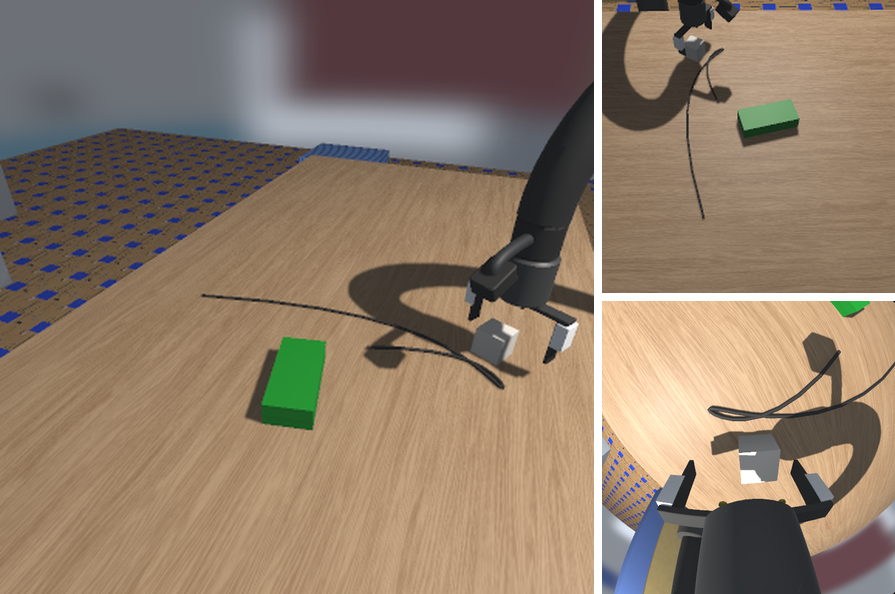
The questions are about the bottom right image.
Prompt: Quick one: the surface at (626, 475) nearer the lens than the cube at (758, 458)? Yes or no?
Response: no

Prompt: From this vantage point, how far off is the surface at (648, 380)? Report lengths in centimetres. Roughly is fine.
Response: It's about 11 centimetres away.

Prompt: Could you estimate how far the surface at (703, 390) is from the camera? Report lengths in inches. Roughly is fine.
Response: Depth: 5 inches.

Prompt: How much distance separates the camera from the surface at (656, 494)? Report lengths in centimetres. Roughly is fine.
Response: 124 centimetres.

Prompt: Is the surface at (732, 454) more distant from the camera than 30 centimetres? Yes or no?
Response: no

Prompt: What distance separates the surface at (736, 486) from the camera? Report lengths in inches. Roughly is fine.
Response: Depth: 8 inches.

